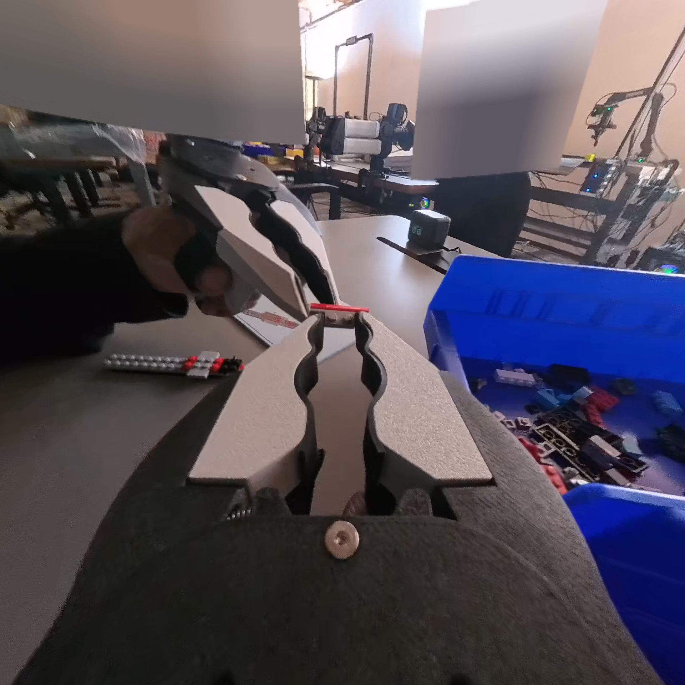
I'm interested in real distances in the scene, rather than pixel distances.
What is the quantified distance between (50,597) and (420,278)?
475 mm

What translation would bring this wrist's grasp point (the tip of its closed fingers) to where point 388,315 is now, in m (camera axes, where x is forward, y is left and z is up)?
(0.211, -0.060, 0.020)

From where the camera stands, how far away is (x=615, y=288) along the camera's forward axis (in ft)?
0.82

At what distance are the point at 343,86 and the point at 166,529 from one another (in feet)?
18.87

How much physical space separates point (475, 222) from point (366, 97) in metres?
3.92

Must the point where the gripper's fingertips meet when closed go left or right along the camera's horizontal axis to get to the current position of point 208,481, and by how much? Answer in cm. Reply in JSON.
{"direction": "left", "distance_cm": 2.8}

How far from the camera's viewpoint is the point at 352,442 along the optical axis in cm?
21.4

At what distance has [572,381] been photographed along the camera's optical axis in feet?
0.90

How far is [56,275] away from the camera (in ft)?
0.71

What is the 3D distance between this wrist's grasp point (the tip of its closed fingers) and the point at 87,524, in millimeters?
184

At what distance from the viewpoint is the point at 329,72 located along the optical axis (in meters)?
4.59

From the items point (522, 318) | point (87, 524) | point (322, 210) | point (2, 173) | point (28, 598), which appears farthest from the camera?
point (322, 210)

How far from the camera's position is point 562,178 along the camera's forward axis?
2570 millimetres

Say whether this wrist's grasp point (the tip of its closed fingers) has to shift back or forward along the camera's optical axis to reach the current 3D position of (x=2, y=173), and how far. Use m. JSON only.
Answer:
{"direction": "forward", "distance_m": 1.716}

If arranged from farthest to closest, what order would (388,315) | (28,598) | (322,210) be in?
(322,210) → (388,315) → (28,598)

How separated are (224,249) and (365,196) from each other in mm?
1424

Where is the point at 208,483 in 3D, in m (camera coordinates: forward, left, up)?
(0.063, 0.029, -0.031)

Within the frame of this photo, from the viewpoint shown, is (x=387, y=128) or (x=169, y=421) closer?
(x=169, y=421)

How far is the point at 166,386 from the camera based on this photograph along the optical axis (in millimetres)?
247

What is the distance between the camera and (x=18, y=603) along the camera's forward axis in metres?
0.13

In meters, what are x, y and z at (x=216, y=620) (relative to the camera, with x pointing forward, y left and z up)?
(0.041, 0.018, -0.040)

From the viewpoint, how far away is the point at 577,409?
0.807ft

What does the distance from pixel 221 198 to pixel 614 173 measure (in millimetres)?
2792

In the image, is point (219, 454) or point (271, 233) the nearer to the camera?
point (219, 454)

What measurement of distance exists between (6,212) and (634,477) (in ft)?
14.25

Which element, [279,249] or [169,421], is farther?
[169,421]

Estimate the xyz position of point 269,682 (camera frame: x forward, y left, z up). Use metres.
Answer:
(0.037, 0.009, -0.044)
